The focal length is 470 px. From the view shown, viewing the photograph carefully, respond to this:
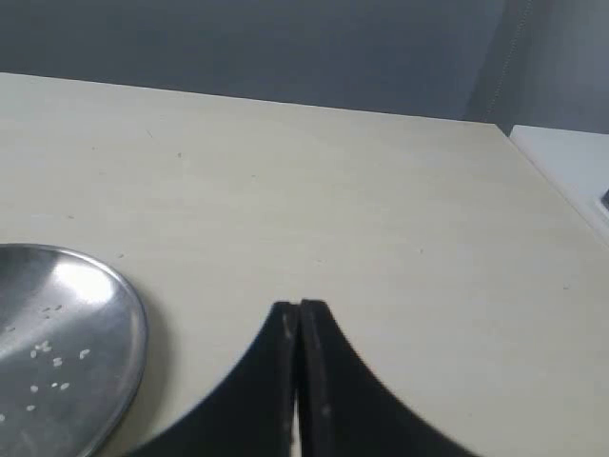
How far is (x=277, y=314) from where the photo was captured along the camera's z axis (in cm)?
10.6

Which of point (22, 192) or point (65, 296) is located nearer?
point (65, 296)

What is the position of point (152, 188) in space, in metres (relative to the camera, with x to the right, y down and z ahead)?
(-0.147, -0.020, 0.459)

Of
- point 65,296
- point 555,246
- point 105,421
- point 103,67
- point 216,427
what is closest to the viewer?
point 216,427

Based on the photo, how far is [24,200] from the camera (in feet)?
1.38

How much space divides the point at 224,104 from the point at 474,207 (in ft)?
1.15

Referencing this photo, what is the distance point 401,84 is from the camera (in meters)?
0.96

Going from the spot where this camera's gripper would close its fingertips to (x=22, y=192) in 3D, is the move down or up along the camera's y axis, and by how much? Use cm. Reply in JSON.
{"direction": "up", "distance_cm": 4.7}

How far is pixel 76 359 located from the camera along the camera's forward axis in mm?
296

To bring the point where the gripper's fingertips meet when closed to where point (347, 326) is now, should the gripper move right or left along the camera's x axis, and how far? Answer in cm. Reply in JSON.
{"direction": "right", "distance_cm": 3.4}

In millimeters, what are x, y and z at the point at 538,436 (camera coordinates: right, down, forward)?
(148, 143, 298)

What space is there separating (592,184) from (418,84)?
46.3 centimetres

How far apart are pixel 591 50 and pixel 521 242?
61.4 centimetres

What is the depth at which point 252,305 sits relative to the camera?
0.35 meters

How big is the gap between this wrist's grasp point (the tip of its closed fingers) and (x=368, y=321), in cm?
24.8

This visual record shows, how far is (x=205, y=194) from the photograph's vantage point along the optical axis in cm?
46.3

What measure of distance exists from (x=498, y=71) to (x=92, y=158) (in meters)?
0.81

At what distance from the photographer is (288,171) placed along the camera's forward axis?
52.0 cm

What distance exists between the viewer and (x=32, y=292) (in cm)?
33.3

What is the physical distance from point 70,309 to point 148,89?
0.40m

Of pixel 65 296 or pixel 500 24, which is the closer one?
pixel 65 296

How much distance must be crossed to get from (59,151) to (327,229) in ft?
0.95

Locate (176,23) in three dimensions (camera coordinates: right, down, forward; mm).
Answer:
(-225, -330, 839)

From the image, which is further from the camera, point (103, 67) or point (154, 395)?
point (103, 67)

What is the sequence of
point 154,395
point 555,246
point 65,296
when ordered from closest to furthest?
1. point 154,395
2. point 65,296
3. point 555,246

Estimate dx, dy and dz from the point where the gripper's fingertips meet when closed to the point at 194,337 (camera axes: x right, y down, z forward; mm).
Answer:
(-74, 56, 204)

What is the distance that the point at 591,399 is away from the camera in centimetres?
32.6
